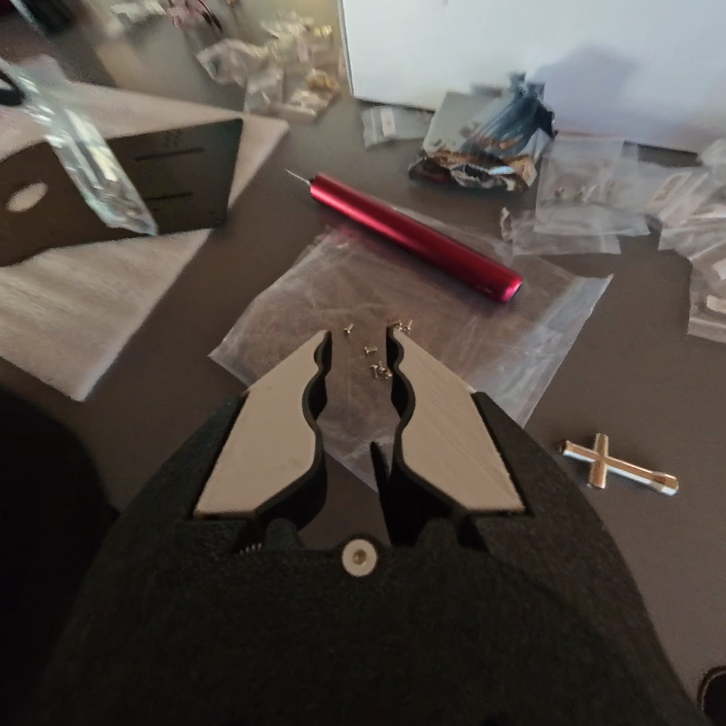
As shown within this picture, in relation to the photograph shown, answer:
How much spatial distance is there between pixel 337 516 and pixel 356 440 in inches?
1.55

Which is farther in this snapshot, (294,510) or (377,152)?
(377,152)

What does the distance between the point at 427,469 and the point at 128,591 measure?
0.194 ft

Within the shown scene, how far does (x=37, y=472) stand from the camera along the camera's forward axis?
0.169 meters

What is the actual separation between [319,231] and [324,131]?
0.114 meters

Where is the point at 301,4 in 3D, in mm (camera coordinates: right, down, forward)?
(-72, -422, 358)

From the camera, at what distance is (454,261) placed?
0.186m

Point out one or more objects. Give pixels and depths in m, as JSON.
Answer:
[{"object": "crumpled foil pouch", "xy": [479, 153], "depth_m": 0.212}, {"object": "larger flat plastic bag", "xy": [491, 334], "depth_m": 0.182}, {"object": "table", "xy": [255, 235], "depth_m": 0.236}, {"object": "small metal cross-shaped wrench", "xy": [618, 463], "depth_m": 0.144}, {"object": "black bracket", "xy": [189, 170], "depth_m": 0.265}]

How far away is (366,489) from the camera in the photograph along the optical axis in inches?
6.30

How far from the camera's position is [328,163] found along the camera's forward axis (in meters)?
0.254

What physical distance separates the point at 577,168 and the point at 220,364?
270 mm

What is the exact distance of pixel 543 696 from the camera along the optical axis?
1.50 inches

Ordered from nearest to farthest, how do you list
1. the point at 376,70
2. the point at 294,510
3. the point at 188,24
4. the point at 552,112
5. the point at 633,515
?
the point at 294,510 → the point at 633,515 → the point at 552,112 → the point at 376,70 → the point at 188,24

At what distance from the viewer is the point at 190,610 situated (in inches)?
1.79

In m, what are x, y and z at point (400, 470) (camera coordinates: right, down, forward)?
(0.009, 0.025, 0.071)

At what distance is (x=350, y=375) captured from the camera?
18.3 cm

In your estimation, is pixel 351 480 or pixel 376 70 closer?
pixel 351 480

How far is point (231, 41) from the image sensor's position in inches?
13.71
